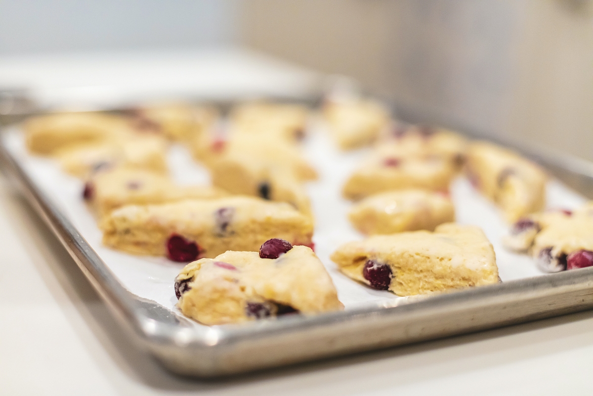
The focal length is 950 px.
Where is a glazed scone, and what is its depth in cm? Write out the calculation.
Position in the image: (203, 226)
Opposite edges: (104, 232), (312, 223)
Span in pixels = √((312 − 104)² + (232 − 223)²) = 208 px
Actual span ≈ 9.3 cm
Distance from the camera = focal length × actual span ÷ span in pixels = 950 × 9.3 ÷ 208 = 42.5 cm
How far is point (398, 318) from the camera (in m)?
0.339
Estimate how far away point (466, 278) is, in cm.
38.4
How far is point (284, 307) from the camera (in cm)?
35.3
